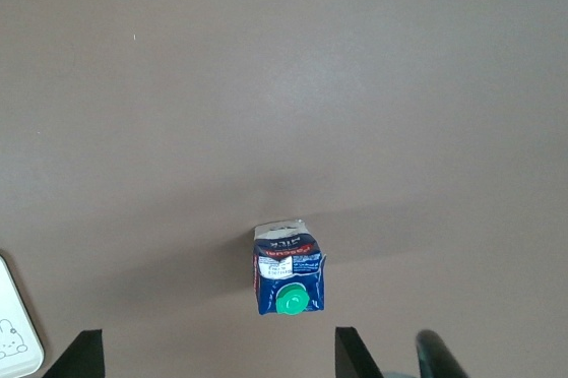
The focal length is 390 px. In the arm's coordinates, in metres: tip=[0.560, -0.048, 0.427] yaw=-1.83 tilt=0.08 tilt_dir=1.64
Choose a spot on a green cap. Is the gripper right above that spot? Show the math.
Green cap: at (294, 299)
Spot straight below the gripper: (256, 190)
Gap right in the picture: about 0.045 m
Gap up in the picture: about -0.083 m
Picture right, in the arm's axes = (cos(yaw), sin(yaw)) = (cos(-1.83), sin(-1.83)) = (-0.256, -0.967)
Picture up, in the arm's axes = (-sin(yaw), cos(yaw)) = (0.967, -0.256)
Move = gap right * picture right + gap up * picture up = 0.045 * (-0.256, -0.967) + (-0.083) * (0.967, -0.256) = (-0.092, -0.022) m
New position = tip + move = (0.560, -0.048) + (-0.092, -0.022) = (0.468, -0.070) m
Distance to move = sqrt((-0.092)^2 + (-0.022)^2) = 0.095 m
Lined up (within 0.02 m)? 0.095 >= 0.02, so no
